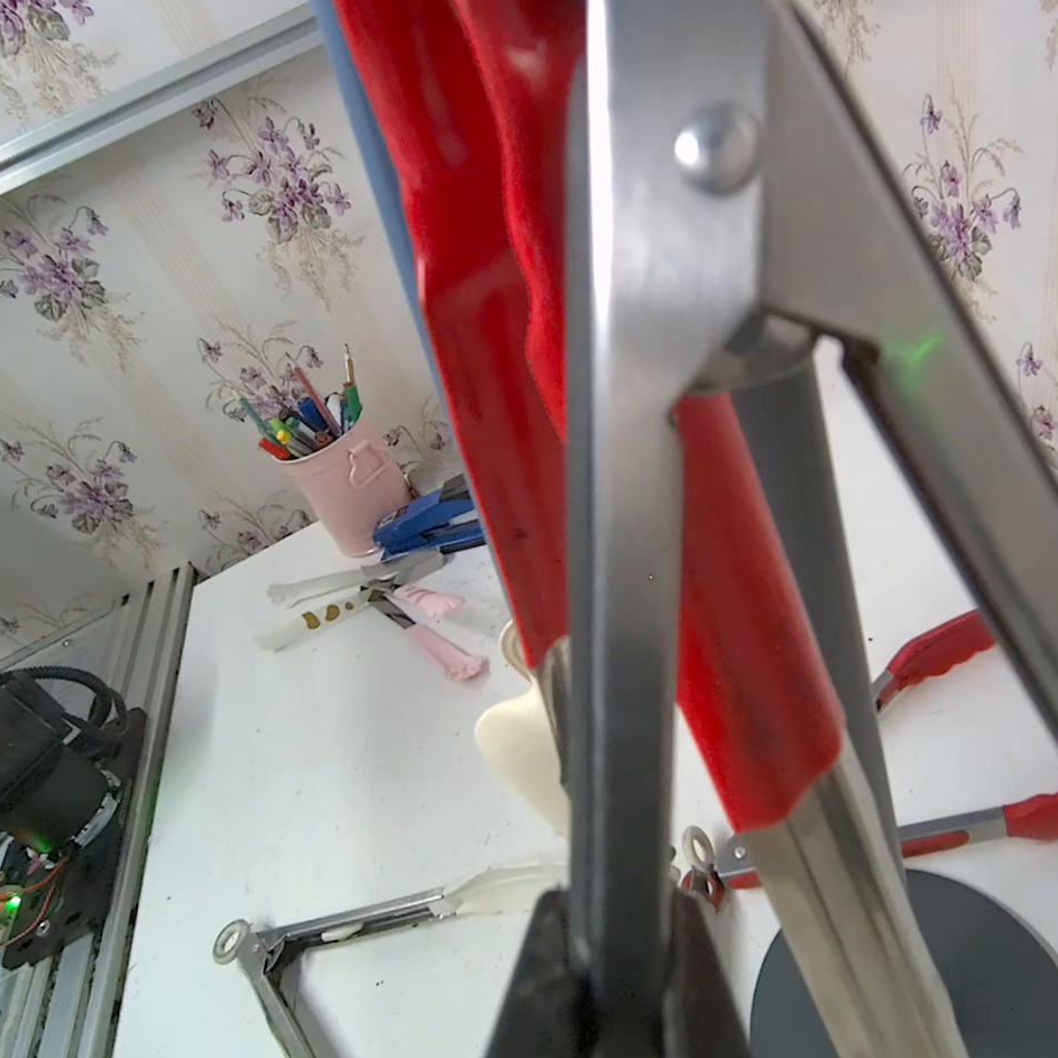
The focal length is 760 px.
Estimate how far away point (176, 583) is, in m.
0.828
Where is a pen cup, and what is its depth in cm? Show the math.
Pixel: (349, 481)
Opposite edges: (315, 517), (396, 463)
Span in pixels = sqrt((396 - 315)**2 + (517 - 463)**2) = 97 px
Physical span ~ 8.9 cm
Distance = focal length * physical span / span in pixels = 760 * 8.9 / 97 = 69.7 cm
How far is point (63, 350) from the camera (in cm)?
72.3
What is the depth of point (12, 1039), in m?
0.479
